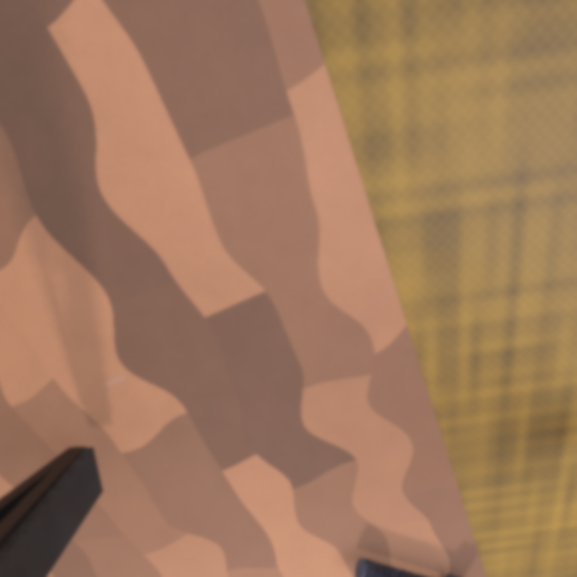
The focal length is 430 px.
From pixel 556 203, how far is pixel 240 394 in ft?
0.239

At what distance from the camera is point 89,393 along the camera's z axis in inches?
3.67

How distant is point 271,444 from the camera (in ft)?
0.318

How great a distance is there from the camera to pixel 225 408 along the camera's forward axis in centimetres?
9.4

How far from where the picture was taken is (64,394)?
0.306ft

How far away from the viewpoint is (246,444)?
97 mm

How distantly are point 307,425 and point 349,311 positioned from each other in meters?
0.029

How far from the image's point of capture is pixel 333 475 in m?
0.100

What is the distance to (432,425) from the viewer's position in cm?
9.4

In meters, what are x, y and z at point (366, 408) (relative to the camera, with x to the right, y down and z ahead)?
(0.018, 0.027, 0.093)

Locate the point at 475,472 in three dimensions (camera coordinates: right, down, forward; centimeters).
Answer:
(4.7, 4.6, 9.9)

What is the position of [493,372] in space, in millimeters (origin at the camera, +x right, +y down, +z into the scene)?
(45, 19, 90)

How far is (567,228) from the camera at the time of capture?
7.9 cm

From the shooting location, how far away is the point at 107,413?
9.5 centimetres
